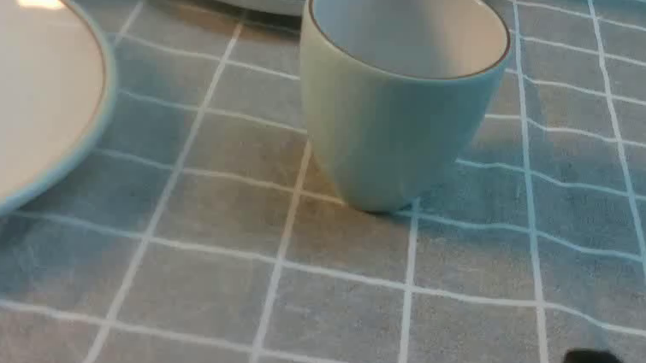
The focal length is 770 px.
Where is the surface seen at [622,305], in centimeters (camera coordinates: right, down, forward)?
(11.3, 4.7, 28.4)

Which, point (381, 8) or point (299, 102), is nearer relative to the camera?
point (381, 8)

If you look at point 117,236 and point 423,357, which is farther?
point 117,236

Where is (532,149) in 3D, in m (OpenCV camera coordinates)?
(0.095, -0.015, 0.347)

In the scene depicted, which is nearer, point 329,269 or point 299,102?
point 329,269

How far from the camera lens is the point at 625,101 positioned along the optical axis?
386 mm

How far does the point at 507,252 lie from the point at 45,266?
0.546 feet

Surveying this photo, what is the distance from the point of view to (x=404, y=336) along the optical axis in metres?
0.26

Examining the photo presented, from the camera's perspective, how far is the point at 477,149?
34.2 cm

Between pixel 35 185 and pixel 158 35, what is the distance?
12.8 centimetres

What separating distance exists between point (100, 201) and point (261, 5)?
136 mm

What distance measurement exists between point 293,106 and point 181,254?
0.10 meters

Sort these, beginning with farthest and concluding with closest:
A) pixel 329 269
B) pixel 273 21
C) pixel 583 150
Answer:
pixel 273 21, pixel 583 150, pixel 329 269

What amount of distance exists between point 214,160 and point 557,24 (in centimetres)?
22.6

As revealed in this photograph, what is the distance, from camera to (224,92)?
0.35m

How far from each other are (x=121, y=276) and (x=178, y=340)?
0.03 metres

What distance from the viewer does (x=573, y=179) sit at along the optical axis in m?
0.34

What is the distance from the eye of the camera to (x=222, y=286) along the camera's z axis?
271mm

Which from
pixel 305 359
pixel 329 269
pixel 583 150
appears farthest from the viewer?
pixel 583 150

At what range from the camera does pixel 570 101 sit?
38.0cm

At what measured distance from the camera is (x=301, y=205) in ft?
1.00

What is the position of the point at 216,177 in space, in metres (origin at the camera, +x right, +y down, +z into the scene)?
(-0.042, -0.002, 0.311)

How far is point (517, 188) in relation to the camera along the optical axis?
325 millimetres
